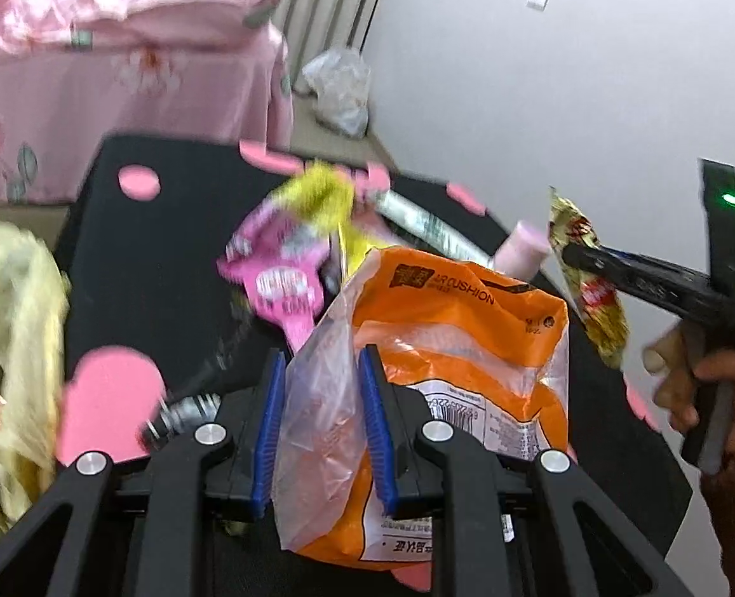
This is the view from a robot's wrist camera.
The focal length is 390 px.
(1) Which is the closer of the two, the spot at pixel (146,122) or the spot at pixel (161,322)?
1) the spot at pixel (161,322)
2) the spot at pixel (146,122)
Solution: 1)
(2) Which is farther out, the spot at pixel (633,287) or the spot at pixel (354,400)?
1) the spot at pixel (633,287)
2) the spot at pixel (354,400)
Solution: 1)
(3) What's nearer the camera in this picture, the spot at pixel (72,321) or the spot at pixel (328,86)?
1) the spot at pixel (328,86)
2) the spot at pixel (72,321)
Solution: 2)
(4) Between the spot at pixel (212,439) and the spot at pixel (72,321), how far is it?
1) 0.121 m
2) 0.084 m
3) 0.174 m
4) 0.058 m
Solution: 3)
